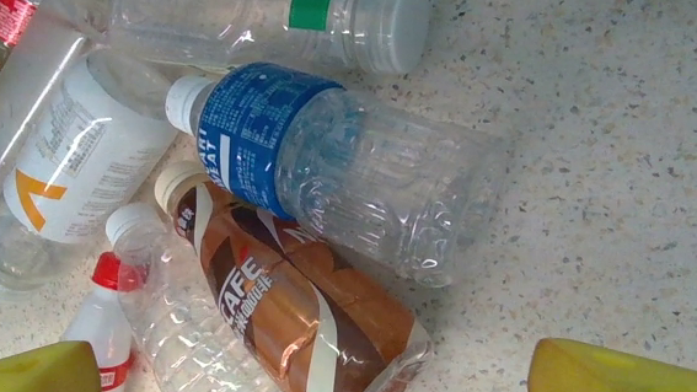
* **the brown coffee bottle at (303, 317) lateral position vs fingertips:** Left: 2 millimetres
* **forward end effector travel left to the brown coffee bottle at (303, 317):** 73 millimetres
